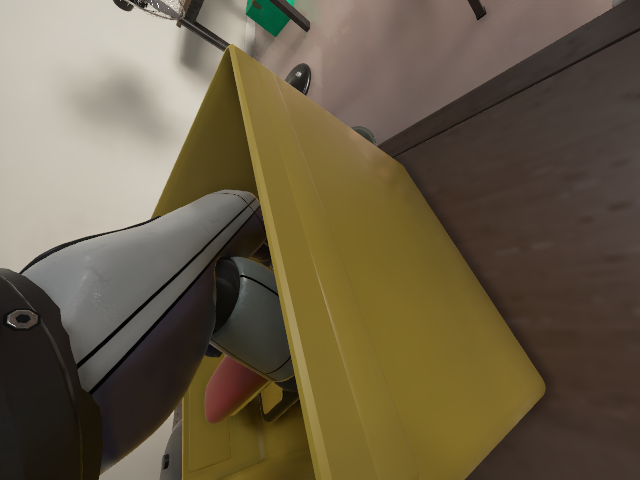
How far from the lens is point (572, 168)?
12.0cm

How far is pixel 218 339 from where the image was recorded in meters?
0.081

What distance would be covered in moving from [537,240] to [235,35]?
3501mm

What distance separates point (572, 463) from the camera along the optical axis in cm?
10.4

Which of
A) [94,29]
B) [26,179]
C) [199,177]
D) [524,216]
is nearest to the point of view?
[524,216]

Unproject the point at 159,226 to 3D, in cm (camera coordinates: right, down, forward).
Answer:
(-4.5, -0.4, 7.6)

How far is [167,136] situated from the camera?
6.830 ft

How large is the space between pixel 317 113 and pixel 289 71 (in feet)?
7.879

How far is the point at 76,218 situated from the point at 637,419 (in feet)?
7.119

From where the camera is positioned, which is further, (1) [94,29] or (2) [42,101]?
(1) [94,29]

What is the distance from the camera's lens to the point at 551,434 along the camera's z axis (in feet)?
0.359

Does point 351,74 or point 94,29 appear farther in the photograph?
point 94,29

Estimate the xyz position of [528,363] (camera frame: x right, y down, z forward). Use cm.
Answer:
(8.5, 5.0, 11.2)

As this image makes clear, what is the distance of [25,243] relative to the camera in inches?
57.04

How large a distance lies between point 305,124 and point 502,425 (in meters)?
0.112

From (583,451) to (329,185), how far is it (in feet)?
0.446

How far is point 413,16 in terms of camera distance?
50.50 inches

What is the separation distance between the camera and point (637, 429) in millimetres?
94

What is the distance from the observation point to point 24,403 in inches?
1.42

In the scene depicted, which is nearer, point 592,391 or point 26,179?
point 592,391

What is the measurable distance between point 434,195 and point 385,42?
1589 millimetres

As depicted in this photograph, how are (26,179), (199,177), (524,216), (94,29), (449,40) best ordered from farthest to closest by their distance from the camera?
1. (94,29)
2. (26,179)
3. (449,40)
4. (199,177)
5. (524,216)

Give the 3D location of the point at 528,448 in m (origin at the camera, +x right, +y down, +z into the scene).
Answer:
(0.086, 0.086, 0.114)
